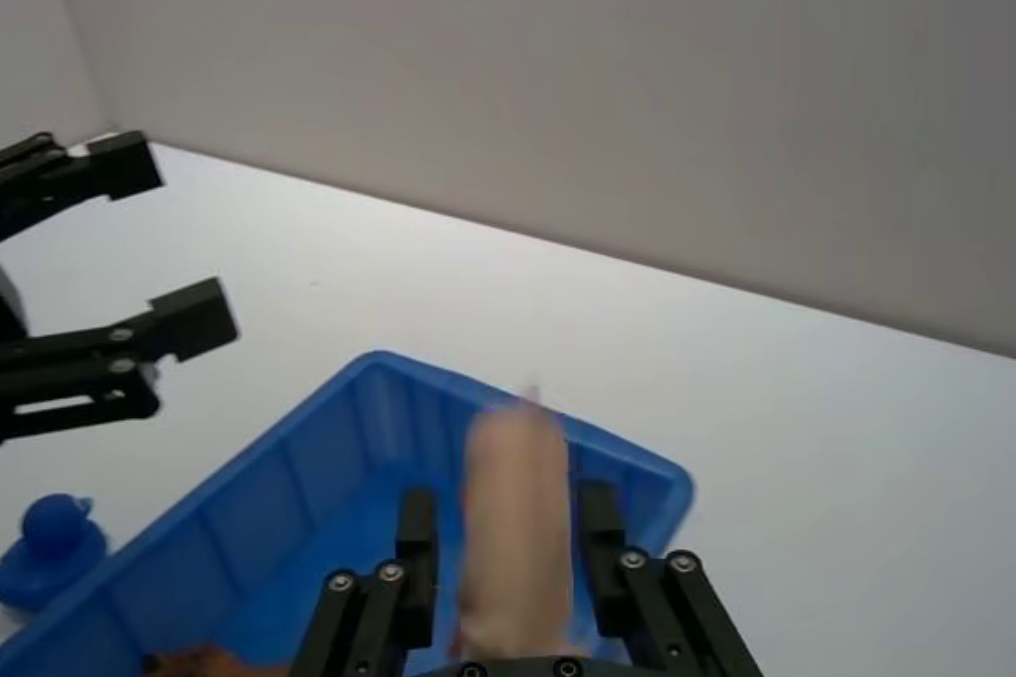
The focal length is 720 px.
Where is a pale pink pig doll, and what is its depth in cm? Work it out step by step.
Position in the image: (516, 570)
Edge pixels: (465, 532), (568, 530)
Span in pixels = sqrt((568 - 465)^2 + (532 - 530)^2) = 103 px
Real span: about 2.3 cm
Distance = focal length * real span / span in pixels = 720 * 2.3 / 103 = 16.1 cm
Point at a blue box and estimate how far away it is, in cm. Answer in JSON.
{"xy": [228, 570], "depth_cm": 31.8}
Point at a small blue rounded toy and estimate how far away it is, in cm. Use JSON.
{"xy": [62, 543], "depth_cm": 33.2}
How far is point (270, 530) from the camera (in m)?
0.334
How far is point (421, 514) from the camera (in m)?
0.161
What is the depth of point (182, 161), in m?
0.776
